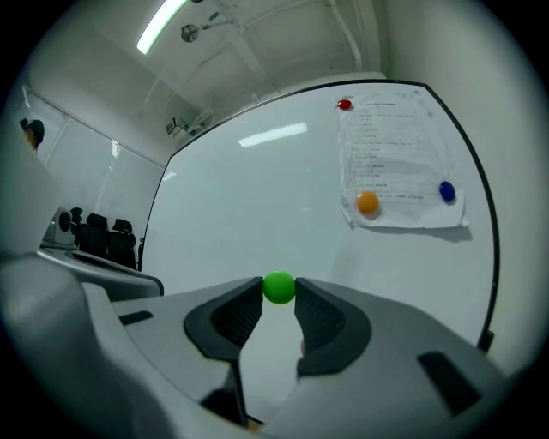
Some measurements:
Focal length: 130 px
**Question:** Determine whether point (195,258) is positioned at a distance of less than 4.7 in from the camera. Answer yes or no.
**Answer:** no

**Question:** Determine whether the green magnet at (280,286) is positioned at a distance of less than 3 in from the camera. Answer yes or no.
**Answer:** no

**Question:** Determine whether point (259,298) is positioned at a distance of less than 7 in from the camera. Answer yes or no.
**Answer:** yes

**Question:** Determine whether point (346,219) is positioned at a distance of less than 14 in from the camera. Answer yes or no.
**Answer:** yes

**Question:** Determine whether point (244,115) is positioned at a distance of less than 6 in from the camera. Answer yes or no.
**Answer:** no

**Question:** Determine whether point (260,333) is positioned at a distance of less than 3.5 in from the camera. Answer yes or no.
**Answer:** no

